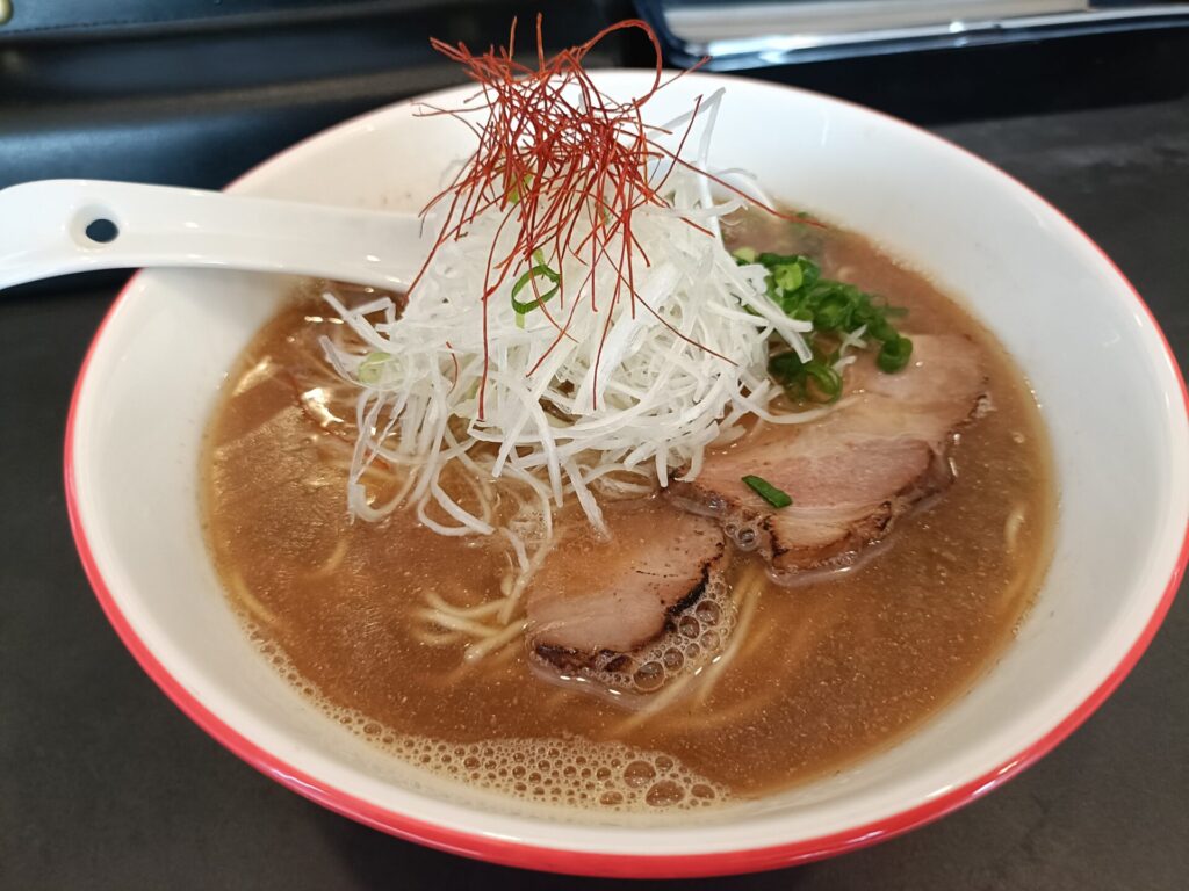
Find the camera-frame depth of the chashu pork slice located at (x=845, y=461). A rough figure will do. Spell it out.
Twenty-two centimetres

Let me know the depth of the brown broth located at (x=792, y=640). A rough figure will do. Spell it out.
Twenty centimetres

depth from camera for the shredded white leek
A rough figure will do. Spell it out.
Twenty-two centimetres

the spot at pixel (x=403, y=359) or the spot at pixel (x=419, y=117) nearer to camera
The spot at pixel (x=403, y=359)

